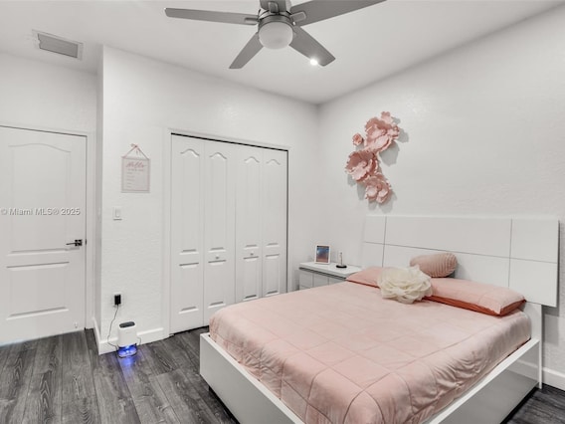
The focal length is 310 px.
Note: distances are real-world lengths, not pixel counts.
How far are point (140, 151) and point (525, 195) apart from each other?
331cm

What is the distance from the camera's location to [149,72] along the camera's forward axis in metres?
2.96

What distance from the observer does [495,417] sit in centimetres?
183

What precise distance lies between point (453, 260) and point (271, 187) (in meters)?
2.13

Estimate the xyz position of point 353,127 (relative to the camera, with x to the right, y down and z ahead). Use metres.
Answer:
(0.87, -1.03, 3.83)

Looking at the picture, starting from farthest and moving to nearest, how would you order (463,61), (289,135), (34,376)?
(289,135) → (463,61) → (34,376)

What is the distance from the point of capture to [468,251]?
8.97 feet

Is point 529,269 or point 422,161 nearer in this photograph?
point 529,269

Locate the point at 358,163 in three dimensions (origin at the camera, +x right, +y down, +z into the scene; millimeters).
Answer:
(898, -574, 3709)

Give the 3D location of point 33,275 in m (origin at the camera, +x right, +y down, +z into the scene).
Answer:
(-2.47, 0.62, 2.96)

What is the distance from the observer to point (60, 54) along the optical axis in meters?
2.85

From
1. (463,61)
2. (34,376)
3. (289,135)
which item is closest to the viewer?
(34,376)

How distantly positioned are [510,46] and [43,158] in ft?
14.2

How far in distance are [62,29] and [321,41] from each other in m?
2.17

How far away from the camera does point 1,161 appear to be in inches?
111

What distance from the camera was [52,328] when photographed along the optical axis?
3032 mm

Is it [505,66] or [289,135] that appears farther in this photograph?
[289,135]

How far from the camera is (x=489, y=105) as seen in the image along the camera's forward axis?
2.68m

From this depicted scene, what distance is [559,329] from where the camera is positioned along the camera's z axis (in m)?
2.33

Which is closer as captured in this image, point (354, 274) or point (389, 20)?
point (389, 20)

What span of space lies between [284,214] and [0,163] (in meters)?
3.00

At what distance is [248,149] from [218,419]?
2.71 meters

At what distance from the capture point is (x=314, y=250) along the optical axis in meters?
4.29
